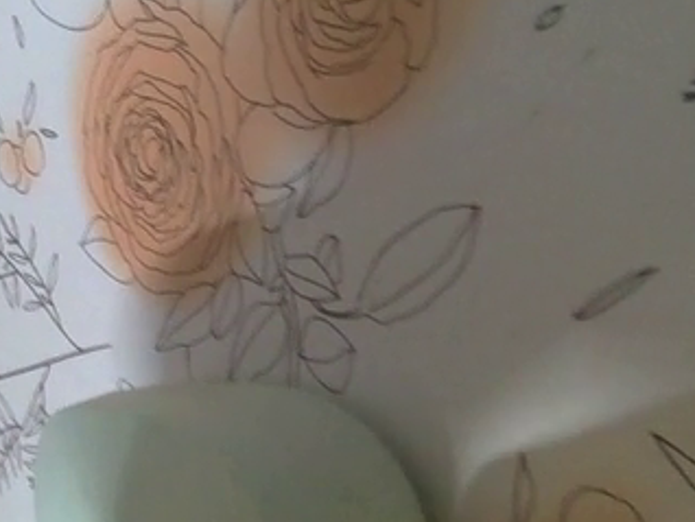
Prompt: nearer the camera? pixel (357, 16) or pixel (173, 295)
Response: Pixel (357, 16)

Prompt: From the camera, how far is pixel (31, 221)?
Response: About 15.5 cm

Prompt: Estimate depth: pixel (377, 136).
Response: About 9.7 cm

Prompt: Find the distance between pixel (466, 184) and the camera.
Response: About 9.1 cm

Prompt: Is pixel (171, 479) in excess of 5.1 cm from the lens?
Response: Yes

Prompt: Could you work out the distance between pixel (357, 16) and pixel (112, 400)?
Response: About 5.5 cm

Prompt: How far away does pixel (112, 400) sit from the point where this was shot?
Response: About 10.5 cm

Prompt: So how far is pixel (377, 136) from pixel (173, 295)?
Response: About 4.7 cm

